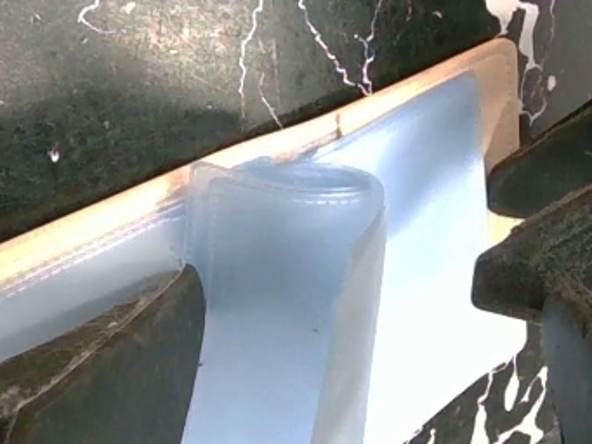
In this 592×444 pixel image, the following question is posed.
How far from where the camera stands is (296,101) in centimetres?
16.1

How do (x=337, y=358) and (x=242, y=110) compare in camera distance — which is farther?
(x=337, y=358)

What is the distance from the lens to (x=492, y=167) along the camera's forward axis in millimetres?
196

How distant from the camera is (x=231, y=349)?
0.170 m

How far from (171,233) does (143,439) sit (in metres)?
0.047

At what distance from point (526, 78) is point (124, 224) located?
0.115 meters

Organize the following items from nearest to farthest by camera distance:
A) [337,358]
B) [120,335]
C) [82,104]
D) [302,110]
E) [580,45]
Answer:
[120,335], [82,104], [302,110], [337,358], [580,45]

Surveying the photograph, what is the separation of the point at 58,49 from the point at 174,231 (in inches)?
1.65

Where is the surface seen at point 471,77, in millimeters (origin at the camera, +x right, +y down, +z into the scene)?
(43, -36, 181)

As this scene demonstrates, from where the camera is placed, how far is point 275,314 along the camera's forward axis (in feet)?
0.563

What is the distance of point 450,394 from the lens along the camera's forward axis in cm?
23.3

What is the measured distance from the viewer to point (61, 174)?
14.0cm

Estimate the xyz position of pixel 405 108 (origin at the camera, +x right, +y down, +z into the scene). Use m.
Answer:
(0.026, -0.026, 0.173)

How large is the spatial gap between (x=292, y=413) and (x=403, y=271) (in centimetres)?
4.5

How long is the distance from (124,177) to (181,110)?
0.017 metres

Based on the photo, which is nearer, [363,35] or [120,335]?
[120,335]

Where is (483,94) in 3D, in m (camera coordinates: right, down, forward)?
(0.048, -0.032, 0.185)

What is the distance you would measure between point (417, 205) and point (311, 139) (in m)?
0.037

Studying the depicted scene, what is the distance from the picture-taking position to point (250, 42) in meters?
0.150

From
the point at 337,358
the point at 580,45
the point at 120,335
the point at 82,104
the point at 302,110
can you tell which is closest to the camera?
the point at 120,335

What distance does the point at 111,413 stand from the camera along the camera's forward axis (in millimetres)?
104

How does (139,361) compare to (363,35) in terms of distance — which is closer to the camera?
(139,361)

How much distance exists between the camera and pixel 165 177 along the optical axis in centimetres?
15.0
